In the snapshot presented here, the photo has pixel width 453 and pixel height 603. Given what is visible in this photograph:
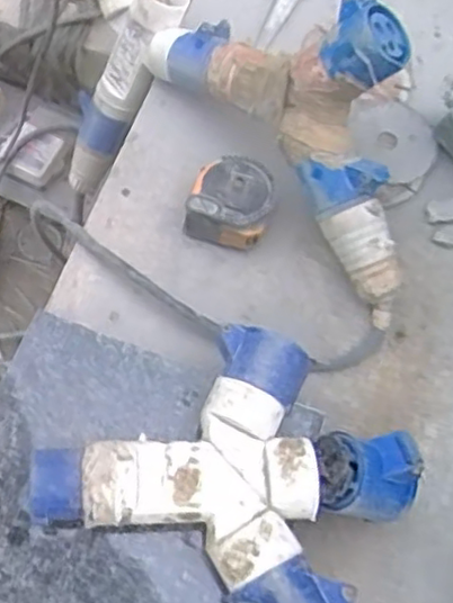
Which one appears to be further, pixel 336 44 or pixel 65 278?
pixel 65 278

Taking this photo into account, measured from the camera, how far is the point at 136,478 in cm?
45.3

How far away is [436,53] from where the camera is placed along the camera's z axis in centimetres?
68.8

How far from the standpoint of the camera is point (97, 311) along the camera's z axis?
22.75 inches

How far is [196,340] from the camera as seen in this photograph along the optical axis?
563 mm

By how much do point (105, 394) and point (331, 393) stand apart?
0.169m

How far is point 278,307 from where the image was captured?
585 mm

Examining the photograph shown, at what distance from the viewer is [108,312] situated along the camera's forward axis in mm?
576

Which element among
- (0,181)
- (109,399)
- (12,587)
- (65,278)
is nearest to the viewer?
(12,587)

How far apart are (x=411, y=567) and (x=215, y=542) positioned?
0.504ft

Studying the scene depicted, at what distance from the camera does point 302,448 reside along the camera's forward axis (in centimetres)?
46.5

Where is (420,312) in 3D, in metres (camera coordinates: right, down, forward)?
(0.150, 0.007, 0.591)

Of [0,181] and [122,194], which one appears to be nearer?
[122,194]

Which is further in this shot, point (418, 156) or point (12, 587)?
point (418, 156)

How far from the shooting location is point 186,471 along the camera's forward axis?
18.08 inches

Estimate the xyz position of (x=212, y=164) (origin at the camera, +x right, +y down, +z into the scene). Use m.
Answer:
(-0.011, -0.110, 0.584)

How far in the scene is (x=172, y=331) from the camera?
56.7cm

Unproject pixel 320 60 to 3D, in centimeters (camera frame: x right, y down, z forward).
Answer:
(6.7, -17.1, 51.2)

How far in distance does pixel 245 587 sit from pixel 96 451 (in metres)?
0.114

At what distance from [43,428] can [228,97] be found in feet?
0.982

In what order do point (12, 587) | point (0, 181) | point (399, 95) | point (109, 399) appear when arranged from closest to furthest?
point (12, 587)
point (109, 399)
point (399, 95)
point (0, 181)

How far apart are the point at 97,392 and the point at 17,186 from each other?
0.901 meters

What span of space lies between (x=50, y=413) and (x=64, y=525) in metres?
0.073
